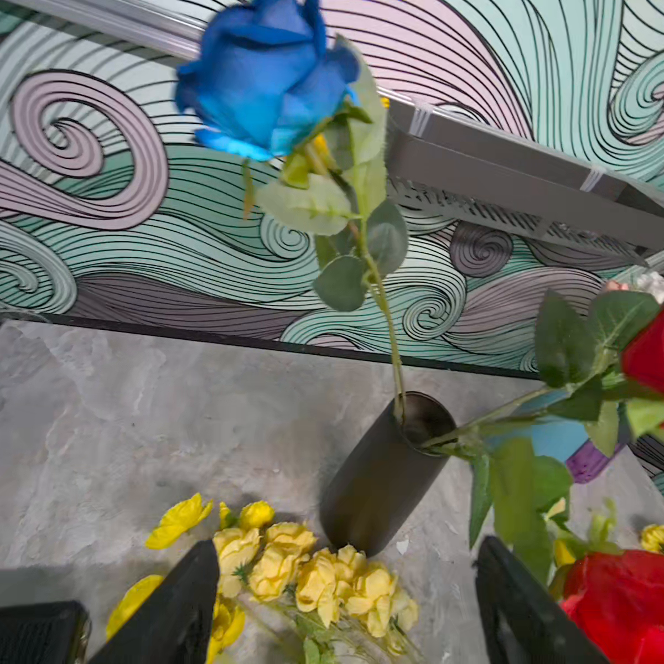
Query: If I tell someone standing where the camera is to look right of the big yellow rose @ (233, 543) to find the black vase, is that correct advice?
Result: Yes
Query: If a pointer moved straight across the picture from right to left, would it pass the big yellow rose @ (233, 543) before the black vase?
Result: No
